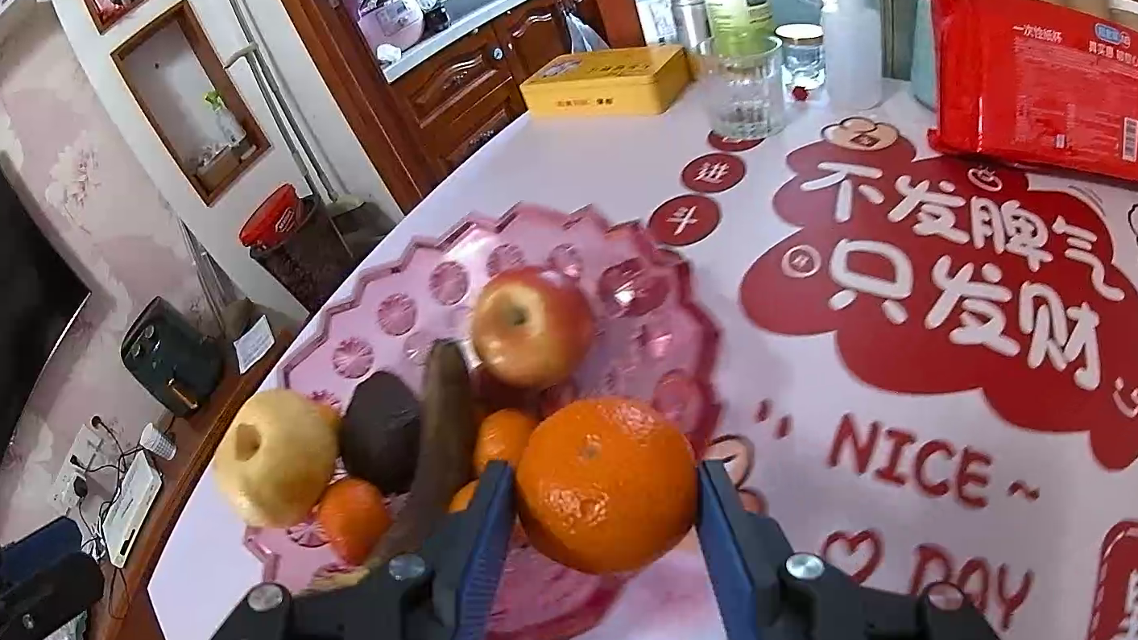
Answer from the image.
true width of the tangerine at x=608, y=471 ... 4 centimetres
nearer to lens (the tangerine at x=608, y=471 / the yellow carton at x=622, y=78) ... The tangerine
